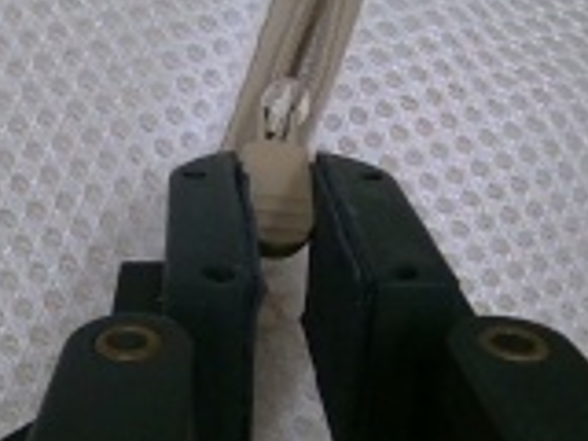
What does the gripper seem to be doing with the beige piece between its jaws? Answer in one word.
Gripping
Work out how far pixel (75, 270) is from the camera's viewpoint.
About 11.6 cm.
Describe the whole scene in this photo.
Two dark gripper jaws reach in from the bottom of the photo, with a small rounded beige piece between their tips. A beige strip runs from that piece up to the top edge, with a shiny, pale bit near where they meet. Behind it all is a pale surface covered in a pattern of small round dots or holes.
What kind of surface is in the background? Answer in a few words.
A pale, mesh-like surface
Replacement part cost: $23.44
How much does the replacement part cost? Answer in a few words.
$23.44
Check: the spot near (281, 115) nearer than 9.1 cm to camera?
no
